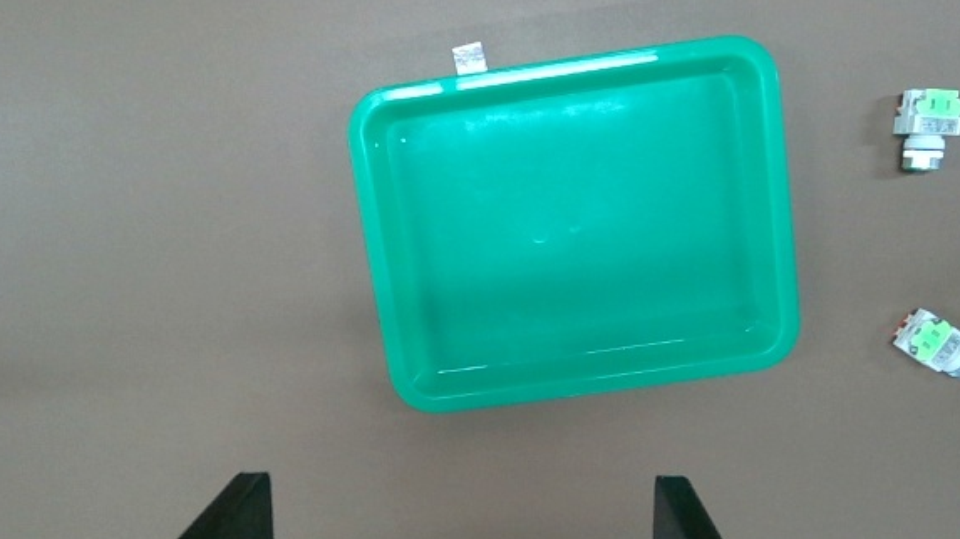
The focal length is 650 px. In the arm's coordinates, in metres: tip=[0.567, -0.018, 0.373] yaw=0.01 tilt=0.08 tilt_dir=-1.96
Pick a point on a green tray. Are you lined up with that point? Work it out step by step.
Green tray: pixel (577, 220)
Where the gripper would land: (508, 247)
Error right in the image ≈ 0.057 m
Error up in the image ≈ 0.021 m
Image right, in the arm's axes = (cos(yaw), sin(yaw)) = (cos(0.01), sin(0.01)) = (1.000, 0.010)
Image up, in the arm's axes = (-sin(yaw), cos(yaw)) = (-0.010, 1.000)
Move = error right · image right + error up · image up = 0.057 · (1.000, 0.010) + 0.021 · (-0.010, 1.000) = (0.057, 0.022) m
Target = tip + move = (0.567, -0.018) + (0.057, 0.022) = (0.624, 0.004) m
Length of the move = √(0.057² + 0.022²) = 0.061 m
Lined up (within 0.02 m)? 0.061 ≥ 0.02, so no
